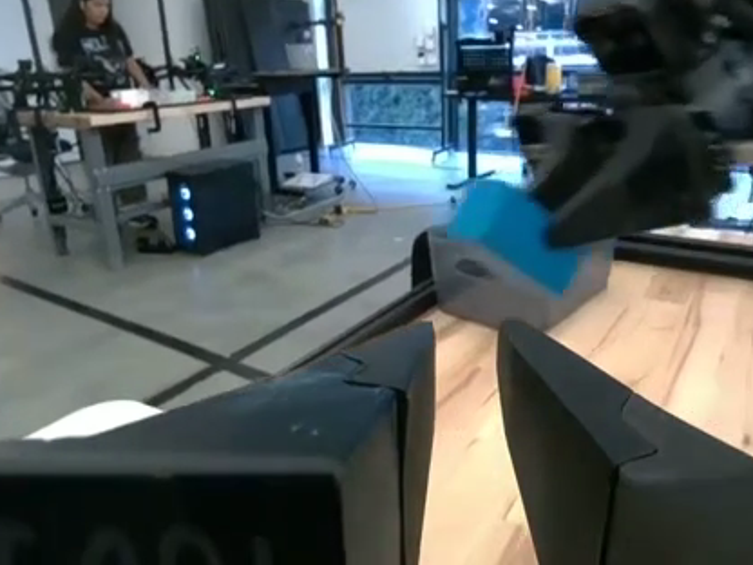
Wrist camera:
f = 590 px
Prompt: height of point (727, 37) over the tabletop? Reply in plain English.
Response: Its height is 10.4 inches.

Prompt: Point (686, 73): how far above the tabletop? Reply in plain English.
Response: Its height is 9.7 inches.

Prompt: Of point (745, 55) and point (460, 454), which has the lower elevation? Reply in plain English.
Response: Point (460, 454) is lower.

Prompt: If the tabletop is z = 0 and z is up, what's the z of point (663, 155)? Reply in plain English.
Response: It's 8.4 inches up.

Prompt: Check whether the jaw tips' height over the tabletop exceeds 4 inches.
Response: Yep.

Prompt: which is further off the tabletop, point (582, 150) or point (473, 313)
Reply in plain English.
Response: Point (582, 150) is higher.

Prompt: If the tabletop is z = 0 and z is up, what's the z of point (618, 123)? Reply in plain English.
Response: Its height is 8.7 inches.

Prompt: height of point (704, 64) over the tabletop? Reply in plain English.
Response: Its height is 9.9 inches.

